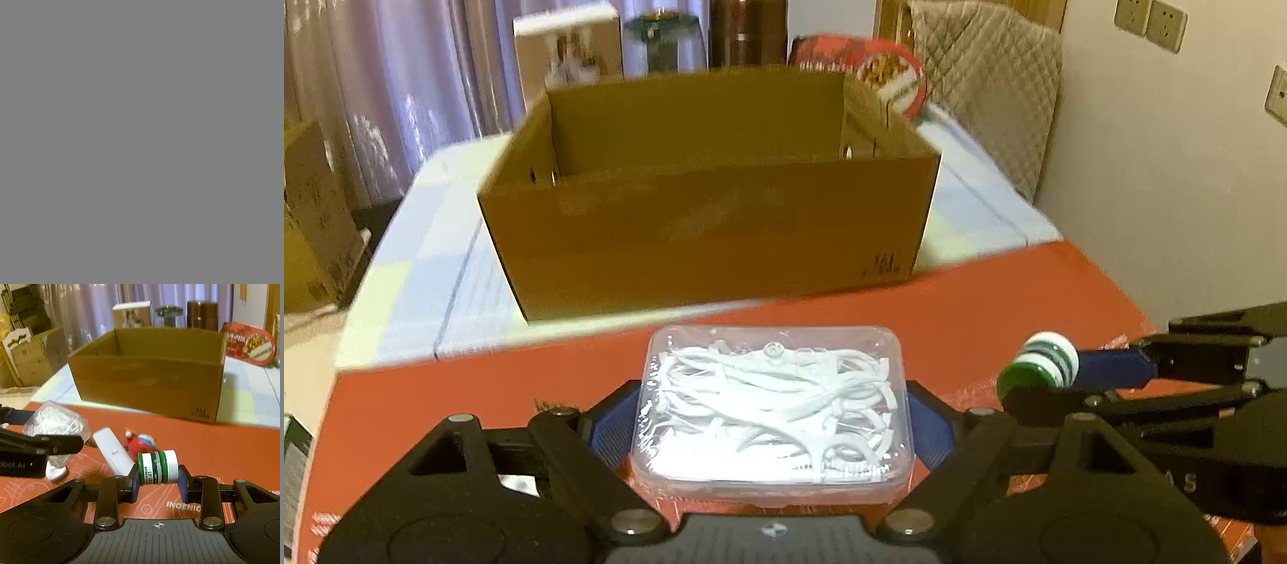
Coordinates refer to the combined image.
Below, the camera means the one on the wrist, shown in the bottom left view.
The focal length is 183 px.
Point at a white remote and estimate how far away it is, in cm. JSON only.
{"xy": [113, 454], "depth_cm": 29.4}
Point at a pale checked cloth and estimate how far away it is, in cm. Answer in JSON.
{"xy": [257, 393], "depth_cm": 41.4}
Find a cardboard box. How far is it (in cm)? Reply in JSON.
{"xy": [147, 378], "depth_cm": 32.4}
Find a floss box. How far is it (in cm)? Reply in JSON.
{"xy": [55, 421], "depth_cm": 16.1}
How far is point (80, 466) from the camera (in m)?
0.296
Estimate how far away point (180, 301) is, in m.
1.194
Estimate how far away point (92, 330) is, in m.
1.522
